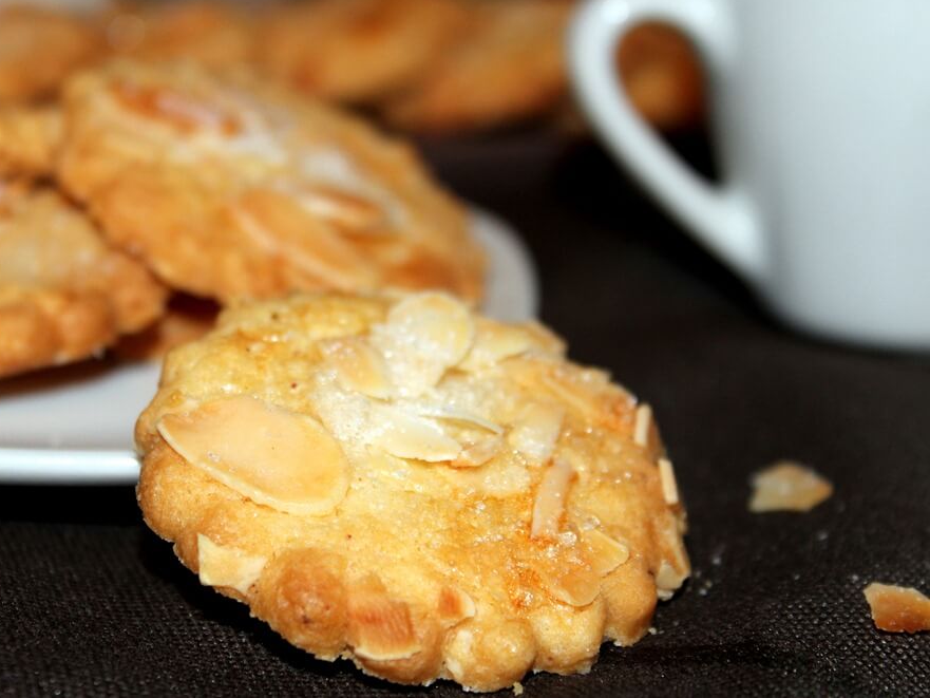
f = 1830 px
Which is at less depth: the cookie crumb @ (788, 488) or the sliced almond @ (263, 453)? the sliced almond
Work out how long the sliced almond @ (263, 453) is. 2.0 cm
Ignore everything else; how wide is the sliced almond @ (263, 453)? 0.9 cm
